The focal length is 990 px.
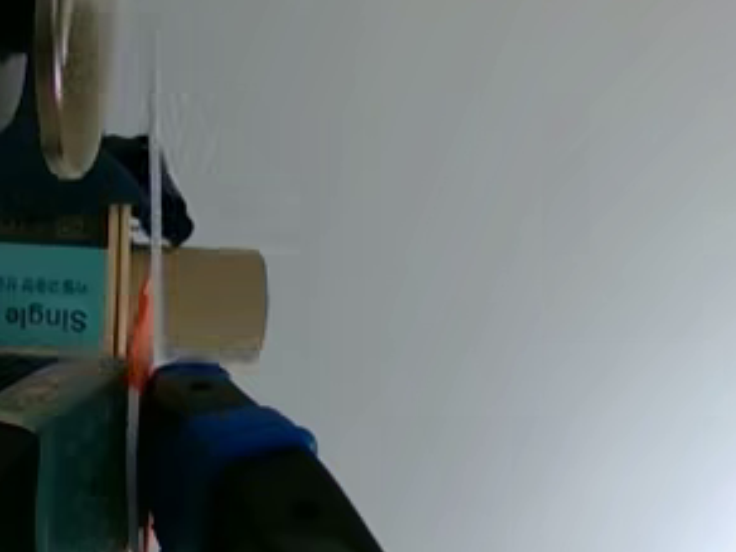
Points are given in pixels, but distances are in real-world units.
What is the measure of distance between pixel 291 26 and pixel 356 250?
28.7 cm

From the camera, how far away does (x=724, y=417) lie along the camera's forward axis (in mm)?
1384

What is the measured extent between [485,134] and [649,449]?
1.892ft

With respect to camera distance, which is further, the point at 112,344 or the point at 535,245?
the point at 535,245

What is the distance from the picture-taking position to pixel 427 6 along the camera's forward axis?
101.1cm

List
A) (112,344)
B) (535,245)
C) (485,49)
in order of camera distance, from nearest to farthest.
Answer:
(112,344), (485,49), (535,245)

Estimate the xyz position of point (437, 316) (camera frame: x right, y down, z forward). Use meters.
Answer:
(0.083, 0.052, 1.255)

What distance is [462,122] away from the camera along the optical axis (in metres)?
1.089

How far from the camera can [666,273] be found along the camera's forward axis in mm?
1228

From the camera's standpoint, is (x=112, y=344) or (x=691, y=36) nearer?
(x=112, y=344)

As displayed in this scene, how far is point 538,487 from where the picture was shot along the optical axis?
1.475 metres

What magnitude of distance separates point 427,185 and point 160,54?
32.7 centimetres

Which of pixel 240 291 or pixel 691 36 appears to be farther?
pixel 691 36

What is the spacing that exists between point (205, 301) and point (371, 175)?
19.83 inches

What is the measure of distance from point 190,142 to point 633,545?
97.0 centimetres

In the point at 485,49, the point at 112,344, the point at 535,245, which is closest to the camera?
the point at 112,344

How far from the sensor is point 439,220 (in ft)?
3.813

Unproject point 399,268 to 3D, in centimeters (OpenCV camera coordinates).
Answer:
(3.5, -0.7, 120.1)

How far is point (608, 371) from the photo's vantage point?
1325 millimetres

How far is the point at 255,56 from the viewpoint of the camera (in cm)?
102.3

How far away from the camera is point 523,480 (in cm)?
146.6

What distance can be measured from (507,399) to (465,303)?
0.605 feet

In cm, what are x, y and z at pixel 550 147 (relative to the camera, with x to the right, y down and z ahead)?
(19.3, -13.6, 111.4)
